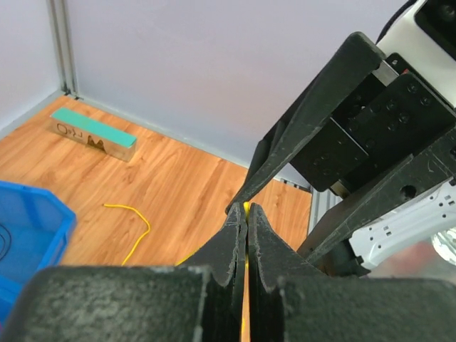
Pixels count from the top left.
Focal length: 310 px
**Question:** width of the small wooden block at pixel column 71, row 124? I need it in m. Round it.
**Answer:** 0.06 m.

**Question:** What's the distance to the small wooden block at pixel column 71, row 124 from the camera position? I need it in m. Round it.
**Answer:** 0.68 m.

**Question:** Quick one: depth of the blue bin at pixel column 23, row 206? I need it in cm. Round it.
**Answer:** 51 cm.

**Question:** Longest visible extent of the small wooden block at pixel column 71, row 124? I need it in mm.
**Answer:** 196 mm.

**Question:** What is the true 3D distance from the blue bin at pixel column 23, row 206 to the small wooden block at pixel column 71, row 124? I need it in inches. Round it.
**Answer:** 9 in.

